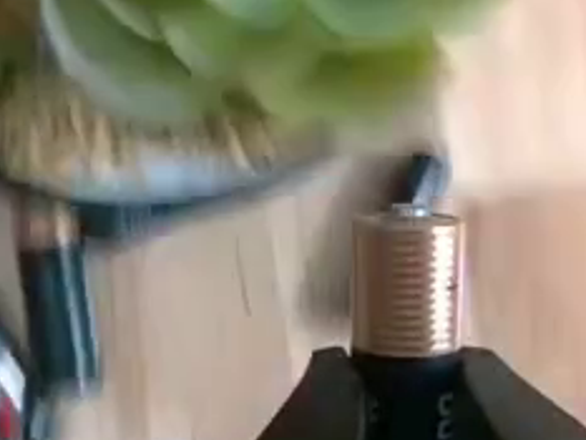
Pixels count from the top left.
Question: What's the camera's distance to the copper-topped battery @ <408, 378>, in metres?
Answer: 0.093

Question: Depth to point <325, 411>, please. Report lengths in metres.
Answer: 0.084

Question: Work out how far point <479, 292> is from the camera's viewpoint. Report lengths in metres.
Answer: 0.190

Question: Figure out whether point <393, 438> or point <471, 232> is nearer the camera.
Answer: point <393, 438>

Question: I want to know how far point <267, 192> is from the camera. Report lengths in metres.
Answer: 0.186

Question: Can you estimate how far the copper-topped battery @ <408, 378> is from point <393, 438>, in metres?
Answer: 0.007

